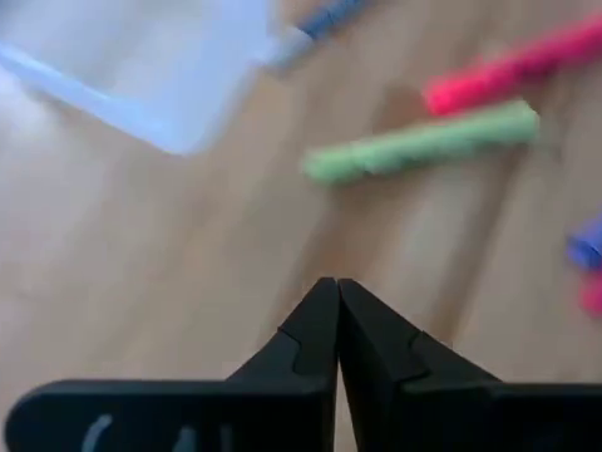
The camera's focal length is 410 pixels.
Prompt: Distance from camera: which is greater, the surface at x=395, y=382 or the surface at x=311, y=28?
Response: the surface at x=311, y=28

Prompt: Please report the distance between the lens and the surface at x=334, y=40. Measure in centimeters.
Response: 26.0 centimetres

Prompt: What depth would a depth sensor at the camera report for the surface at x=281, y=84? Measure in centimeters.
Response: 25.5 centimetres

Prompt: Are the camera and the surface at x=121, y=298 separated by more than 10 centimetres?
Response: yes

Prompt: I want to know how far the surface at x=53, y=134 is from the camera. Measure in centimeters.
Response: 26.6 centimetres

Prompt: What is the Euclidean distance between the surface at x=53, y=134 and the surface at x=121, y=298? Measure in centimeters.
Response: 12.4 centimetres

Prompt: Give the 3D distance separating the surface at x=395, y=382 and the surface at x=281, y=84. Measure in centimeters.
Response: 22.6 centimetres

